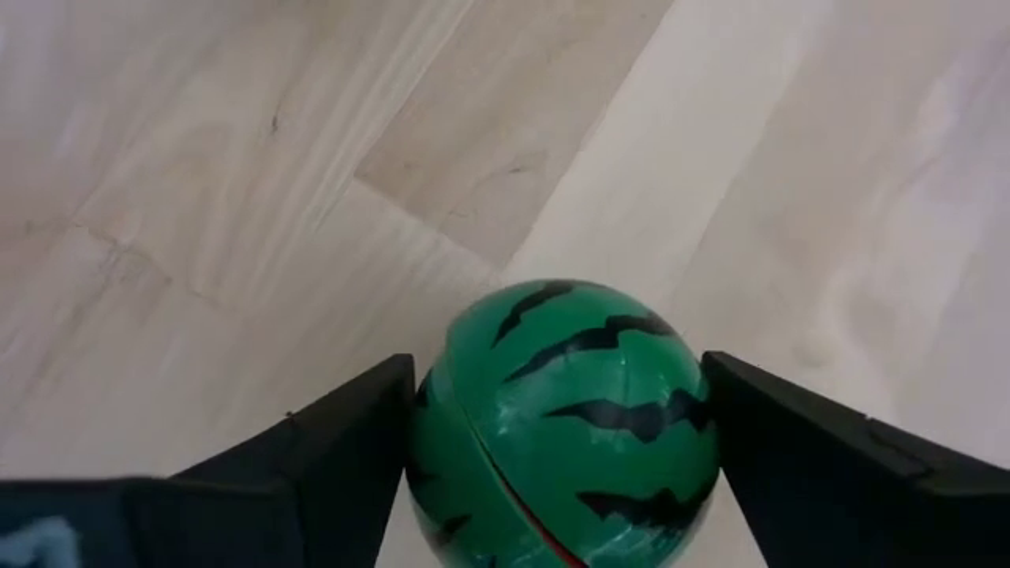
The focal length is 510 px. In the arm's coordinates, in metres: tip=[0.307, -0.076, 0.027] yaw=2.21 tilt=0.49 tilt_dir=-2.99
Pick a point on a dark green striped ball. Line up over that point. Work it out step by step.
Dark green striped ball: at (562, 418)
Spot straight below the gripper: (556, 373)
Offset right in the image: about -0.009 m
Offset up in the image: about -0.004 m
Image right, in the arm's axes = (cos(yaw), sin(yaw)) = (cos(2.21), sin(2.21)) = (-0.597, 0.803)
Image up, in the arm's axes = (-sin(yaw), cos(yaw)) = (-0.803, -0.597)
Move = offset right * image right + offset up * image up = -0.009 * (-0.597, 0.803) + (-0.004) * (-0.803, -0.597) = (0.009, -0.005) m
Target = tip + move = (0.307, -0.076) + (0.009, -0.005) = (0.316, -0.081) m
Length of the move = sqrt(0.009^2 + (-0.005)^2) = 0.010 m
Lined up to begin with (within 0.02 m)? 0.010 < 0.02, so yes
